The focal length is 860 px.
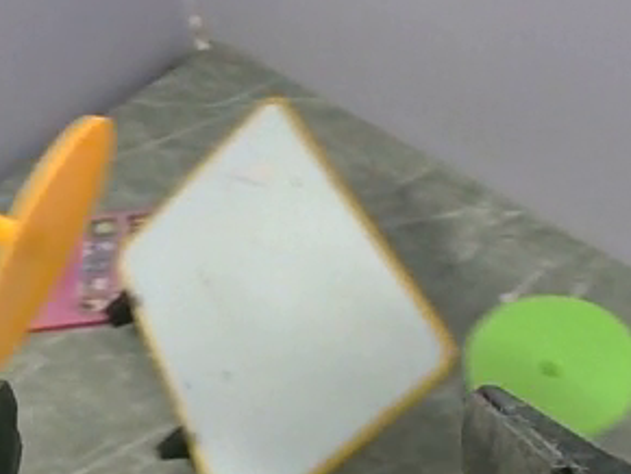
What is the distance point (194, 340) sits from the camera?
67.2cm

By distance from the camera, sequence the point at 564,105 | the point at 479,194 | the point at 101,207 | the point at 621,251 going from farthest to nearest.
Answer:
1. the point at 101,207
2. the point at 479,194
3. the point at 621,251
4. the point at 564,105

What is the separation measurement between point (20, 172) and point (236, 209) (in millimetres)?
349

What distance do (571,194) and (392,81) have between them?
205 mm

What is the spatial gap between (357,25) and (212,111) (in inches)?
8.13

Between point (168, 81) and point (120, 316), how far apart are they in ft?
1.204

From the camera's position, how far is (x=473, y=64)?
0.736 metres

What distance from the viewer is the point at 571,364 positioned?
0.378 metres

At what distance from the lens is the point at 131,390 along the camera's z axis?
0.708 m

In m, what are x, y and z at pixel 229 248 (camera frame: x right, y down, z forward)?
(-0.069, 0.010, 0.684)

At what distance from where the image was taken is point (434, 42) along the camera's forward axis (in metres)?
0.758

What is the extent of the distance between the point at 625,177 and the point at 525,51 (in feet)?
0.410

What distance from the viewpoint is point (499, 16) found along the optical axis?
0.681 m

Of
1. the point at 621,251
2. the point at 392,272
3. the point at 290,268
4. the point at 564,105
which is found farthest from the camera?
the point at 621,251

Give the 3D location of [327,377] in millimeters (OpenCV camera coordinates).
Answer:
(8, 97, 587)

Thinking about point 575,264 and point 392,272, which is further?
point 575,264

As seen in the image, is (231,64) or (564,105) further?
(231,64)

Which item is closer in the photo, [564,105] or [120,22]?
[564,105]

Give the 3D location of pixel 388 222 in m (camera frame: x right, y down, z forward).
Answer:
(0.067, -0.012, 0.803)

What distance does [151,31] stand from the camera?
1.012m

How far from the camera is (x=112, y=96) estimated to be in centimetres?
101.5

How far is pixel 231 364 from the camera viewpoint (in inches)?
25.28

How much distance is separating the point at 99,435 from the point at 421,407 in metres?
0.261
